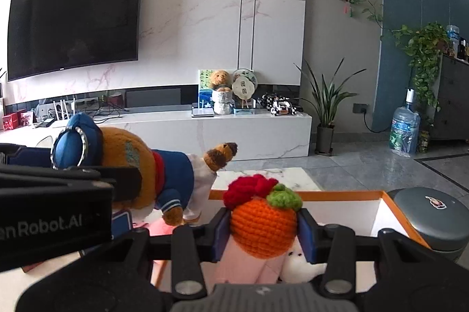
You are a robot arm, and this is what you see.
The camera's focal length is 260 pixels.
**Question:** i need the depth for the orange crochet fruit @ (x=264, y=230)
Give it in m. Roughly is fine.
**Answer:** About 0.12 m.

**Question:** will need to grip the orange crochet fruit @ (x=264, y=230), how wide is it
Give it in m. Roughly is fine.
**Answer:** About 0.03 m.

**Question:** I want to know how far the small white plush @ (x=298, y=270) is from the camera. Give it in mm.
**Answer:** About 283 mm.

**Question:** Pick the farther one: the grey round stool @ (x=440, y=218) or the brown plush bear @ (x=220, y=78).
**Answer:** The brown plush bear.

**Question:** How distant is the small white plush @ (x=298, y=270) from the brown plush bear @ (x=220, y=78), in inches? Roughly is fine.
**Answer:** About 60 in.

